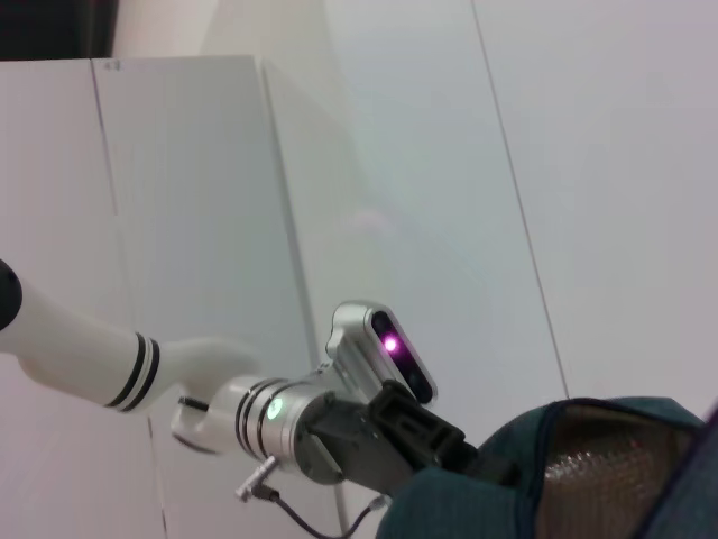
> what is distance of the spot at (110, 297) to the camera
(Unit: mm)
1436 millimeters
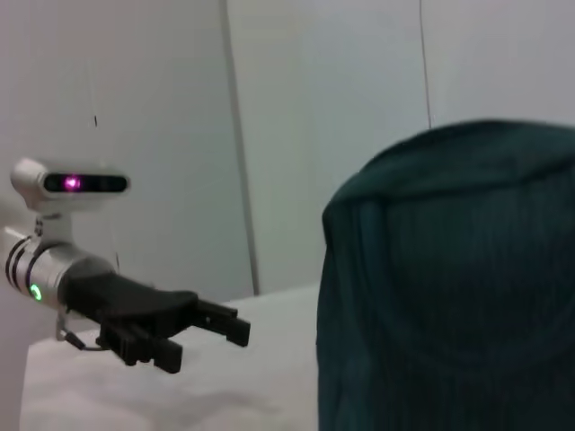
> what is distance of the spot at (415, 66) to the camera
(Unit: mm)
772 millimeters
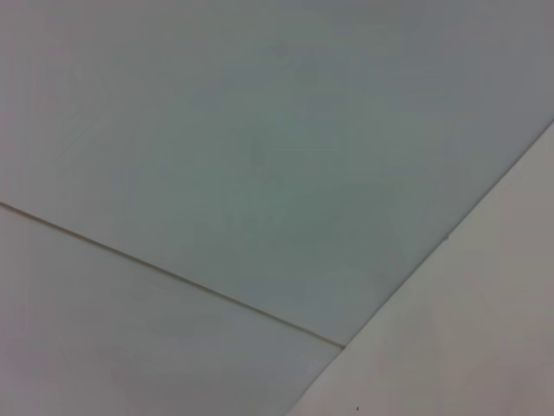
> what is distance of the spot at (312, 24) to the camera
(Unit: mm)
332 millimeters
